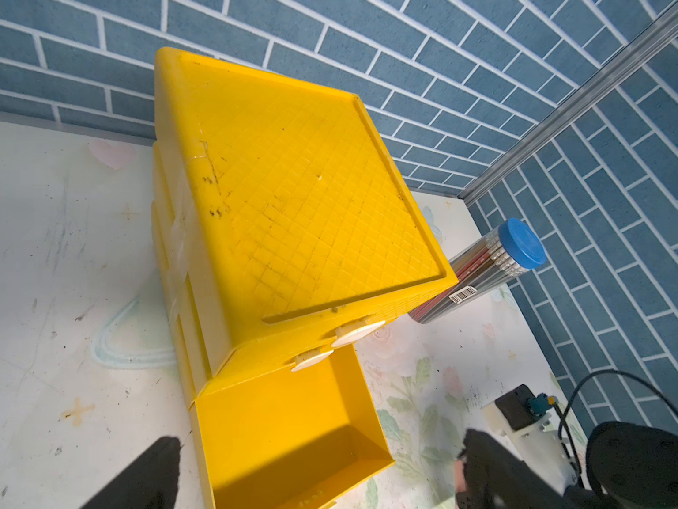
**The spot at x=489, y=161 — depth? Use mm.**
Approximately 787 mm.

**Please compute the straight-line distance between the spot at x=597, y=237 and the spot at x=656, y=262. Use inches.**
Approximately 4 in.

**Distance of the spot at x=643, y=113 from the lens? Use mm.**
Approximately 606 mm.

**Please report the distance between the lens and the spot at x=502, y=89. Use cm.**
Approximately 60 cm.

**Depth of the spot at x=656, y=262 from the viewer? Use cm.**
Approximately 58 cm.

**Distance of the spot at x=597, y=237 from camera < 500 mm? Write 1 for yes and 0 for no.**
0

